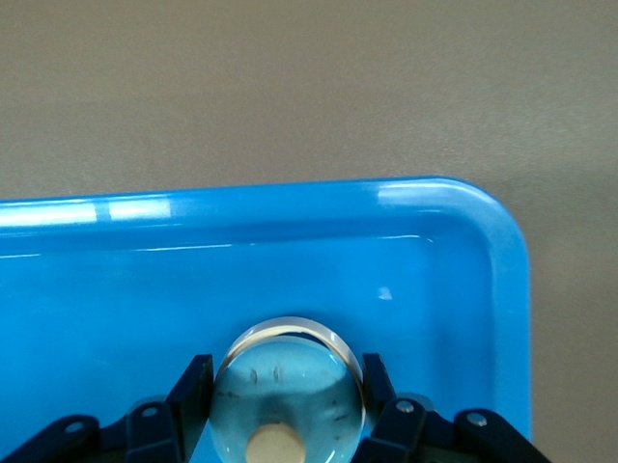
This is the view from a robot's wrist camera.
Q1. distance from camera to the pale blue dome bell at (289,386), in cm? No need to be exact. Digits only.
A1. 13

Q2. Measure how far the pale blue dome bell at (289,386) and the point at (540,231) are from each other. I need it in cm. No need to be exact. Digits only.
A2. 13

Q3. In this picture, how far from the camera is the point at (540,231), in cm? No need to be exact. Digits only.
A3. 17

